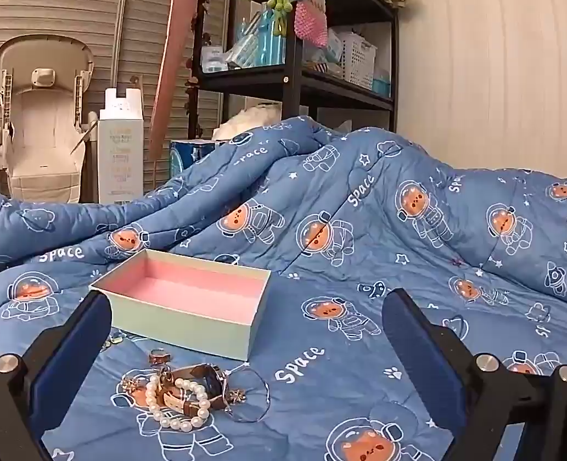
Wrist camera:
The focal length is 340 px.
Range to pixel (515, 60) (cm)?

103.7 cm

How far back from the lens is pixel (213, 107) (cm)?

207.5 cm

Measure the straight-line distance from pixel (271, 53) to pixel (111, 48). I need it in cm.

100.6 cm

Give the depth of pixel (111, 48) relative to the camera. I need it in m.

1.363 m

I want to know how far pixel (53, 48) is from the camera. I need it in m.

1.075 m

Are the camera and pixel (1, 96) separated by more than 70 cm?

yes

